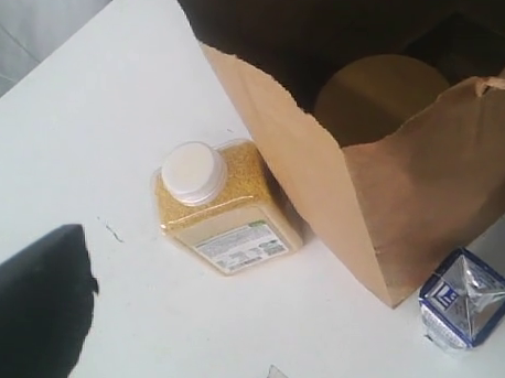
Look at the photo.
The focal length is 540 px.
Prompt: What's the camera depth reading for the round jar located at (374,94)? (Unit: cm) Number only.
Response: 35.6

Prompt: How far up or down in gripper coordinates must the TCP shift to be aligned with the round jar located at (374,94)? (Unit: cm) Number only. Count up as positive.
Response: -3.9

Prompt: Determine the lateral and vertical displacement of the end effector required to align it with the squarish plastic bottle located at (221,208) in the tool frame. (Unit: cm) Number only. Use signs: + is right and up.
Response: (-5.3, -11.9)

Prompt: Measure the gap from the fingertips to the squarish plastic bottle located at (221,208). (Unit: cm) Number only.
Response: 26.3

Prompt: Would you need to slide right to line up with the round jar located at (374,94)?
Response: yes

